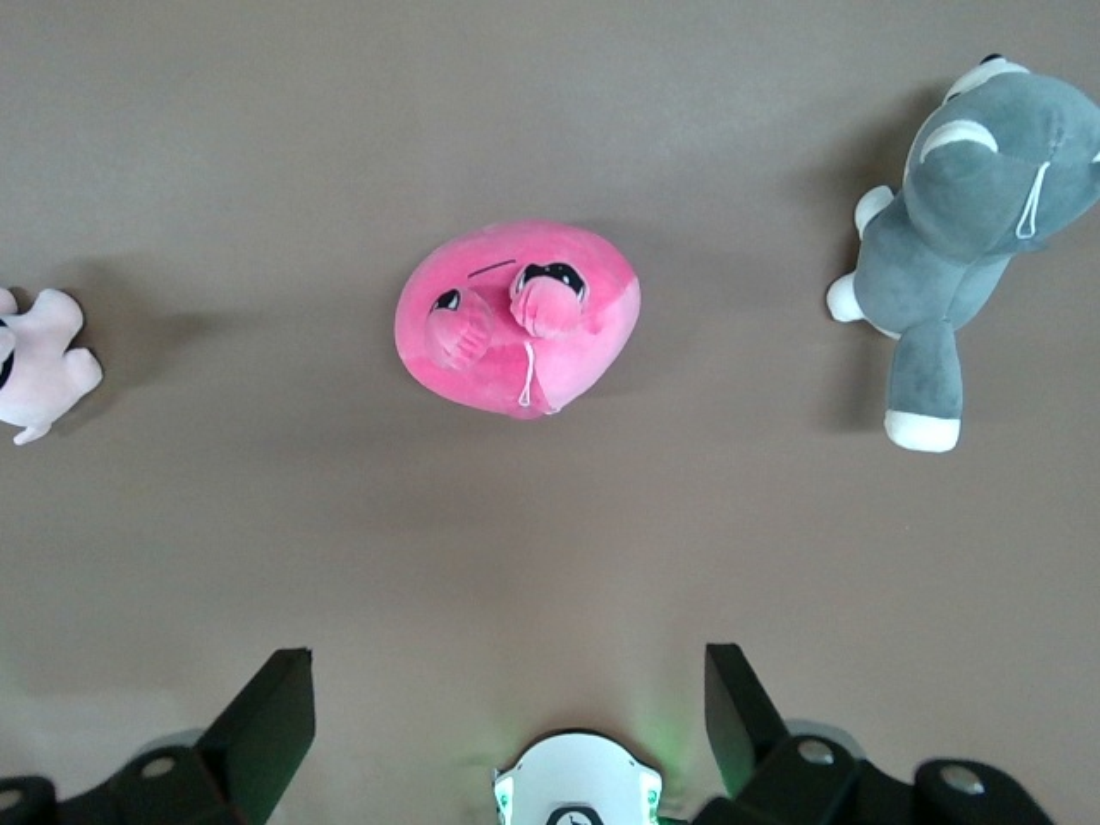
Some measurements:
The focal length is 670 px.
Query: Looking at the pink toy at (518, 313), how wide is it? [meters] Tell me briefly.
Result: Something like 0.168 m.
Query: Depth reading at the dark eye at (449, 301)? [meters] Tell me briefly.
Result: Roughly 0.410 m.
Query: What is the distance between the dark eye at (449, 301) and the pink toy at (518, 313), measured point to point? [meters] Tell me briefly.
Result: About 0.044 m apart.
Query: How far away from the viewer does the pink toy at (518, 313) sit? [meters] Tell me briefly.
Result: 0.406 m from the camera.
